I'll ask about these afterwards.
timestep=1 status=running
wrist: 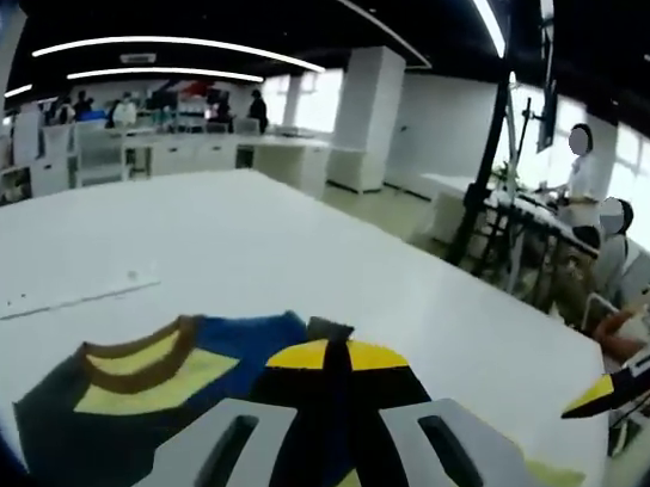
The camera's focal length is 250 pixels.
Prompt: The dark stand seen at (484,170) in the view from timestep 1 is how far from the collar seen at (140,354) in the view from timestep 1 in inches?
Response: 28.4 inches

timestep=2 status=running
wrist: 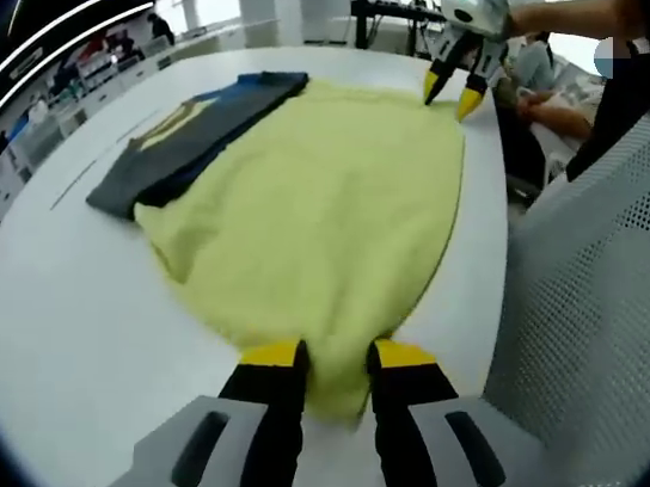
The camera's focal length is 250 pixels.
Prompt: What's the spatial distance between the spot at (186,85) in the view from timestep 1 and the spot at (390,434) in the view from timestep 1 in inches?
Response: 268.4 inches

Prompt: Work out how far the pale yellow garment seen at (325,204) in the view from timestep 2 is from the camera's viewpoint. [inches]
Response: 7.1 inches

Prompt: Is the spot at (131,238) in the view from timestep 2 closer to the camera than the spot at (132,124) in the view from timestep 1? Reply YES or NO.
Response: YES

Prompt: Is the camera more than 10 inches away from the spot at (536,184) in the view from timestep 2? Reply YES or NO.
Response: YES

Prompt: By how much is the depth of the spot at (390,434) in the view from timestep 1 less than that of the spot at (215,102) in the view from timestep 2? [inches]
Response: 10.8 inches

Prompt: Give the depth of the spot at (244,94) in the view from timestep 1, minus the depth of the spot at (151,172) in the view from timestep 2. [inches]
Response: 207.7 inches

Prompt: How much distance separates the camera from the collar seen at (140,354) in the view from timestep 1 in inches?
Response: 6.7 inches

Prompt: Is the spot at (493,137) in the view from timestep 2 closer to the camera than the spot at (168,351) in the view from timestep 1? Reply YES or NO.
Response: NO

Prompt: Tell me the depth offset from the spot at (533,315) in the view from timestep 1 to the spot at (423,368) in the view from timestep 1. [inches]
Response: -3.5 inches

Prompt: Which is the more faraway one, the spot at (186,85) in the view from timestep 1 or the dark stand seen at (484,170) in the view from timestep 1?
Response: The spot at (186,85) in the view from timestep 1

